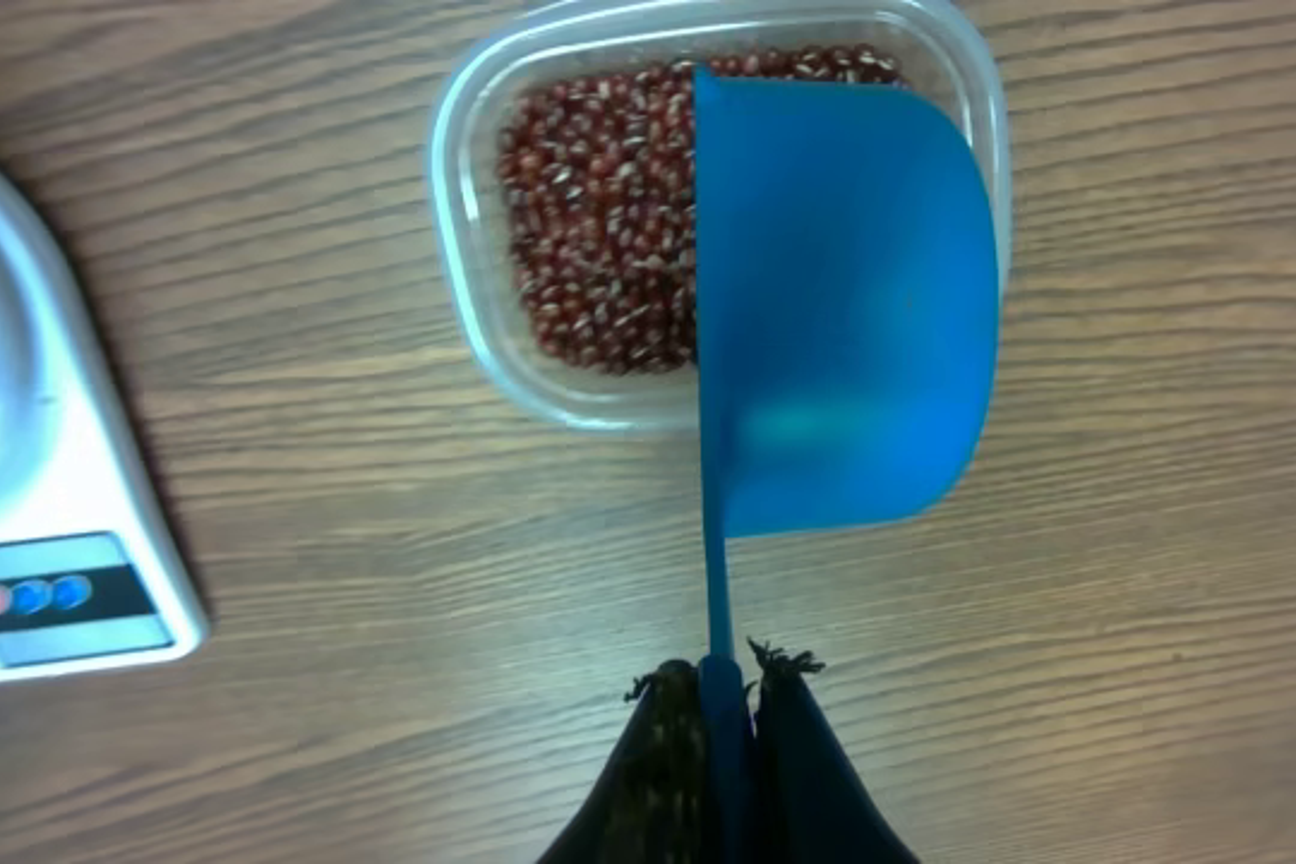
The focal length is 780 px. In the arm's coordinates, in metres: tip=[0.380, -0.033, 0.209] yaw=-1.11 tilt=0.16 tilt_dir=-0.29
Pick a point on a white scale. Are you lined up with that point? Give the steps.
White scale: pixel (94, 601)
Spot straight below the gripper: (701, 386)
Gap right in the image ~ -0.231 m
Gap up in the image ~ -0.091 m
Image right, in the arm's axes = (cos(yaw), sin(yaw)) = (cos(-1.11), sin(-1.11)) = (0.445, -0.896)
Image up, in the arm's axes = (-sin(yaw), cos(yaw)) = (0.896, 0.445)
Move = gap right * image right + gap up * image up = -0.231 * (0.445, -0.896) + (-0.091) * (0.896, 0.445) = (-0.184, 0.166) m
Goal = tip + move = (0.380, -0.033) + (-0.184, 0.166) = (0.196, 0.133) m
Distance to move = sqrt((-0.184)**2 + 0.166**2) = 0.248 m
Lined up (within 0.02 m)? 0.248 >= 0.02, so no
